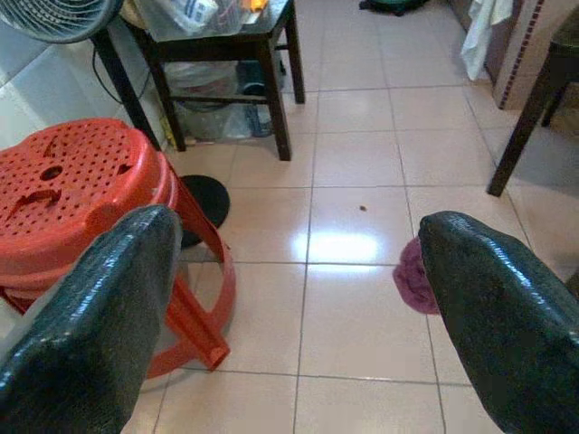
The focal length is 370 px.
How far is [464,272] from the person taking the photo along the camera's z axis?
79 millimetres

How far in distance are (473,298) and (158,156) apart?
0.59 meters

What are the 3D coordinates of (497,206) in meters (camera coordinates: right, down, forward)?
(0.530, -0.015, 0.934)

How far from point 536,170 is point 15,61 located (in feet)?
4.09

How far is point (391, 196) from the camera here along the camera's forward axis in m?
1.00

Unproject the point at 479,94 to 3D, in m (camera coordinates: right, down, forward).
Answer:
(0.644, -0.401, 1.237)

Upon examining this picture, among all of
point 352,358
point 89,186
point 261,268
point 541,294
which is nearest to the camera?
point 541,294

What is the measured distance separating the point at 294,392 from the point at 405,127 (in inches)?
33.68

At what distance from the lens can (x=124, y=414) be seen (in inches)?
2.74

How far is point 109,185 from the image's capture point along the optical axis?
511 millimetres

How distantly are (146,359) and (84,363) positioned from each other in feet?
0.07

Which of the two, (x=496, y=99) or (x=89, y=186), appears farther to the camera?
(x=496, y=99)

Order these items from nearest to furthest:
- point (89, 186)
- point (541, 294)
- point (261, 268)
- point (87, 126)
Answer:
point (541, 294) < point (89, 186) < point (87, 126) < point (261, 268)

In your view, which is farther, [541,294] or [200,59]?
[200,59]

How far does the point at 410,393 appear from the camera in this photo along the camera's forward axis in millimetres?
706

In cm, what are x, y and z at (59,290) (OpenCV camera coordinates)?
(-3.9, 1.3, 6.2)

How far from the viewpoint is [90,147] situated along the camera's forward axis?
573 mm

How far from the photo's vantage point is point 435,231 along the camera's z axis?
0.302ft

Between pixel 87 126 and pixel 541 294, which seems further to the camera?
pixel 87 126

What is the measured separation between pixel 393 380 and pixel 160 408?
1.567ft

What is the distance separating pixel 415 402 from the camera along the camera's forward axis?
0.69 metres

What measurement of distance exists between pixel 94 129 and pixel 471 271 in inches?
25.93

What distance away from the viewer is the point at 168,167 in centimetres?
60.7
